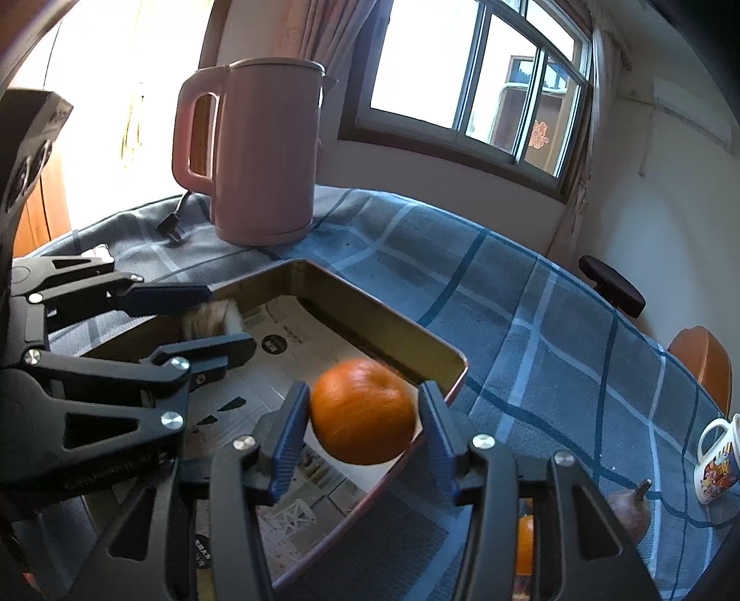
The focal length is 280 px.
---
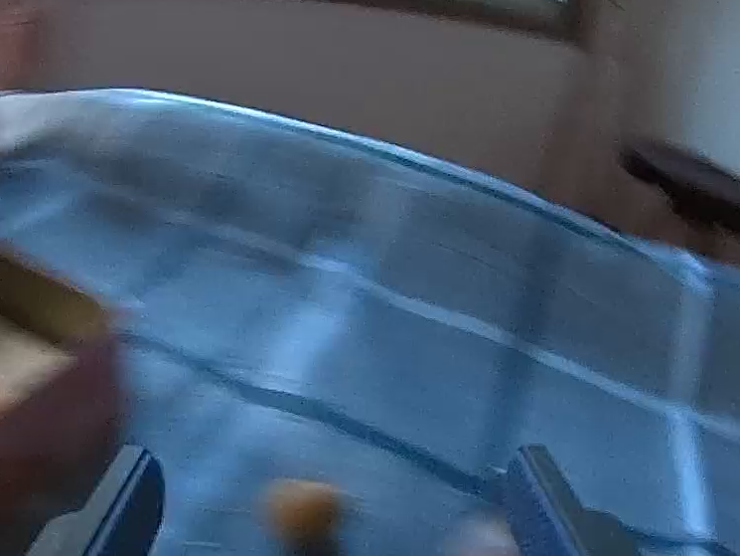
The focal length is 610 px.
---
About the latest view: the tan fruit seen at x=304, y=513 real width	27 mm
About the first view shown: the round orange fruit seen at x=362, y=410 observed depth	96 mm
